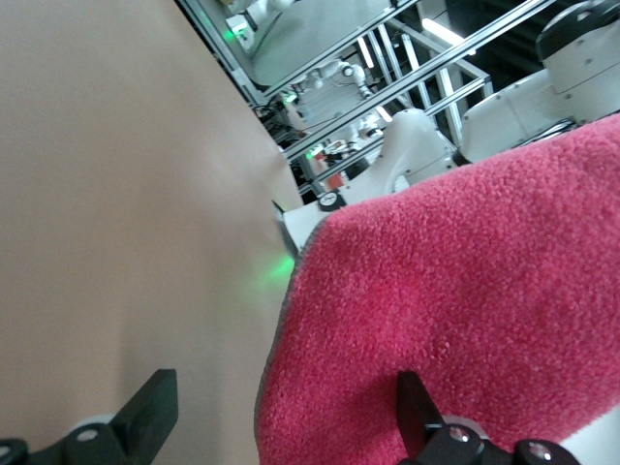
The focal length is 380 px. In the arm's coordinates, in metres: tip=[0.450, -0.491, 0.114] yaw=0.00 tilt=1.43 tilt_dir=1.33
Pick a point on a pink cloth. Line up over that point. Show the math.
Pink cloth: at (472, 280)
Where the gripper would land: (289, 378)
Error right in the picture: about -0.001 m
Error up in the picture: about -0.001 m
Picture right, in the arm's axes = (cos(yaw), sin(yaw)) = (cos(0.00), sin(0.00)) = (1.000, 0.000)
Picture up, in the arm's axes = (-sin(yaw), cos(yaw)) = (0.000, 1.000)
Move = error right * picture right + error up * picture up = -0.001 * (1.000, 0.000) + (-0.001) * (0.000, 1.000) = (-0.001, -0.001) m
Goal = tip + move = (0.450, -0.491) + (-0.001, -0.001) = (0.449, -0.492) m
Length of the move = sqrt((-0.001)^2 + (-0.001)^2) = 0.001 m
Lined up to begin with (within 0.02 m)? 0.001 < 0.02, so yes
